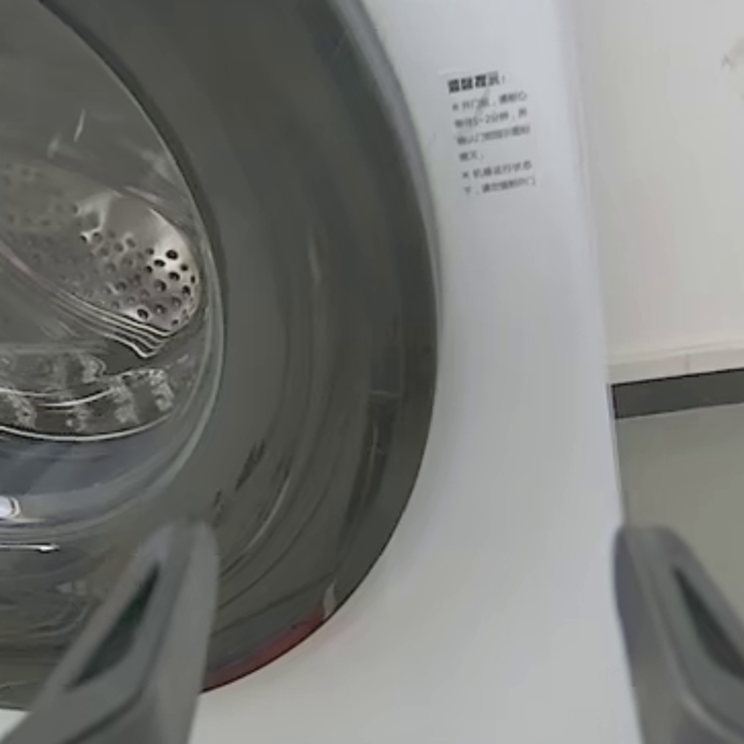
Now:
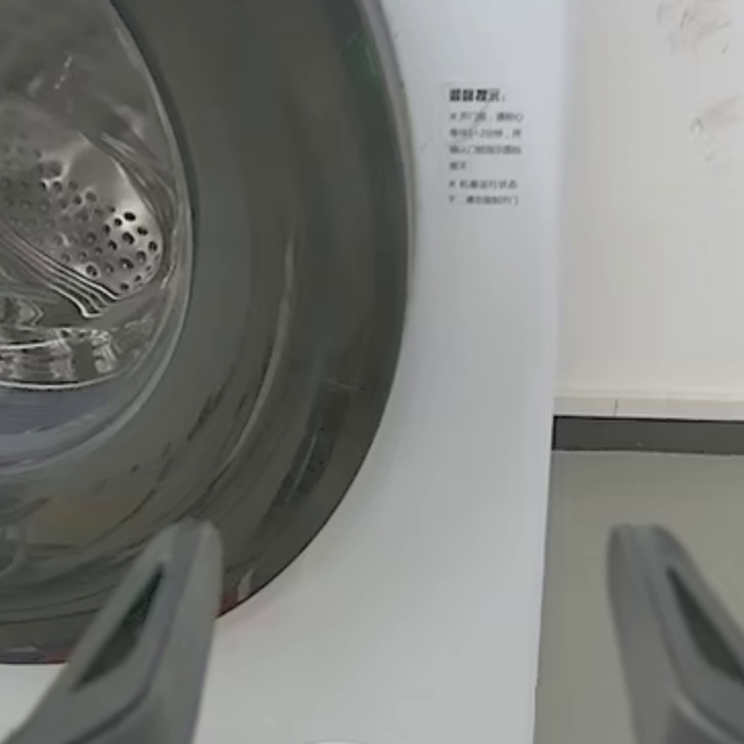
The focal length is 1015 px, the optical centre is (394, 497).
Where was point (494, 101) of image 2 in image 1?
[495, 85]
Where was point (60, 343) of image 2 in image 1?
[121, 389]
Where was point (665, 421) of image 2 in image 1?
[739, 371]
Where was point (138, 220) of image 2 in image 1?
[180, 257]
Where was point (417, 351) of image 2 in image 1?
[459, 346]
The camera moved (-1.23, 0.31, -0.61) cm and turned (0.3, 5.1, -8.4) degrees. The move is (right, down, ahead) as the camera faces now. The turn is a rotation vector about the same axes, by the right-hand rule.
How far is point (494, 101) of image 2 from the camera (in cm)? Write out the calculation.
Same point in image 1: (495, 85)
Lens distortion: small
Without the rotation = (495, 85) rotated by (-0.3, -5.1, 8.4) degrees = (463, 107)
Shift in x = 463 − 494 = -31 px
Pixels from centre = 463 − 394 = 69 px
Depth = (focal length × move right − pixels from centre × move ahead) / shift = (1015 × (-1.23) − 69 × (-0.61)) / (-31) = (-1248.45 − (-42.09)) / (-31) = -1206.36 / (-31) = 38.9 cm
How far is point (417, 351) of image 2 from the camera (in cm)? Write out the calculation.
Same point in image 1: (459, 346)
Lens distortion: small
Without the rotation = (459, 346) rotated by (-0.3, -5.1, 8.4) degrees = (390, 356)
Shift in x = 390 − 417 = -27 px
Pixels from centre = 390 − 394 = -4 px
Depth = (focal length × move right − pixels from centre × move ahead) / shift = (1015 × (-1.23) − (-4) × (-0.61)) / (-27) = (-1248.45 − 2.44) / (-27) = -1250.89 / (-27) = 46.3 cm
